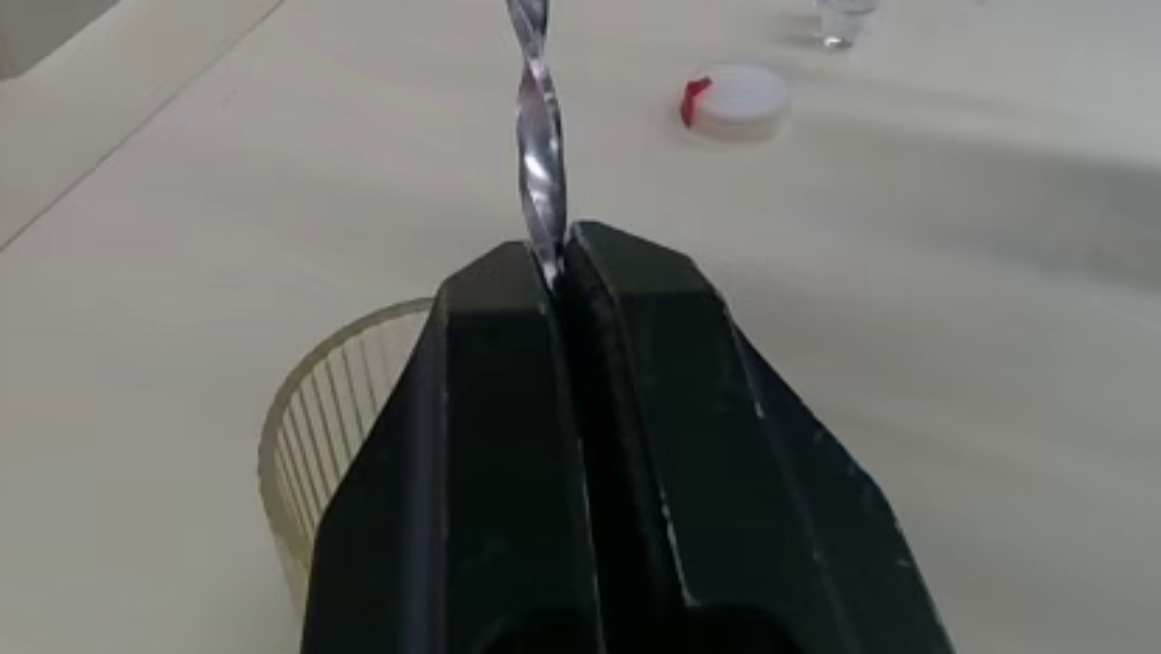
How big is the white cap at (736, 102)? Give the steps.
Actual size ~ 3.8 cm
Endpoints: (682, 102), (786, 102)
Apparent size = 786 - 682 = 104 px
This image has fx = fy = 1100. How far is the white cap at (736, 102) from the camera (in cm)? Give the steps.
Depth = focal length * actual size / apparent size = 1100 * 3.8 / 104 = 40.2 cm
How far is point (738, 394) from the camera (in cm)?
6.9
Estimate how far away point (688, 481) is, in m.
0.063
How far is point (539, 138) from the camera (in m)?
0.102
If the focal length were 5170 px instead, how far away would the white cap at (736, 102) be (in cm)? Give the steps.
Depth = focal length * actual size / apparent size = 5170 * 3.8 / 104 = 188.9 cm
